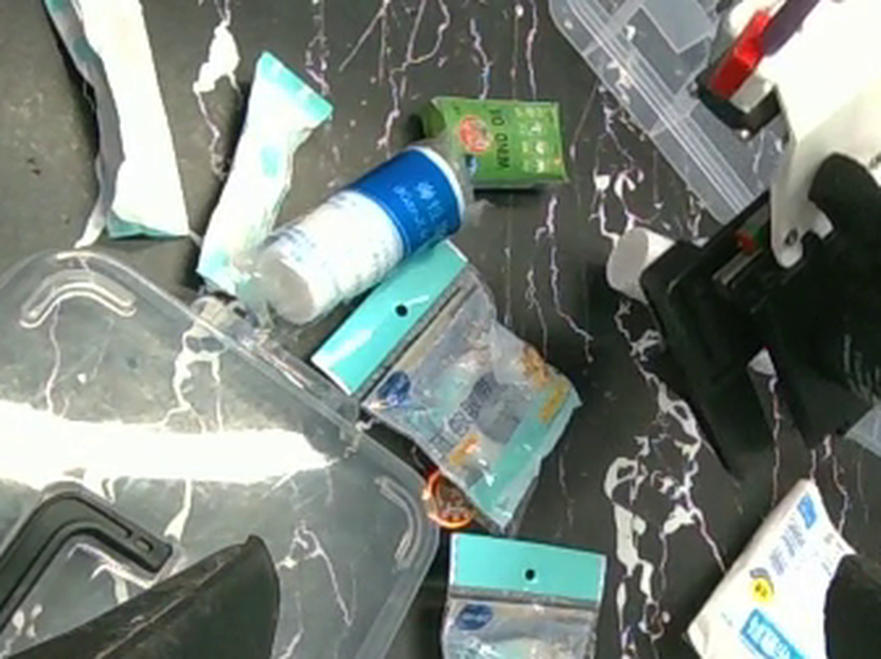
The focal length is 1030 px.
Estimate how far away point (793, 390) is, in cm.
35.0
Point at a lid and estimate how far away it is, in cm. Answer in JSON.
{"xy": [53, 513], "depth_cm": 30.0}
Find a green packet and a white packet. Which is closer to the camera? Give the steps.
Green packet: pixel (505, 139), depth ≈ 41.1 cm
White packet: pixel (785, 618), depth ≈ 47.9 cm
Comparison: 41.1 < 47.9
Closer to the camera: green packet
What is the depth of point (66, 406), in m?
0.326
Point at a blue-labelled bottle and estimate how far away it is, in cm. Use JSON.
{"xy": [354, 239], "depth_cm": 35.0}
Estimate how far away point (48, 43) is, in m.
0.335
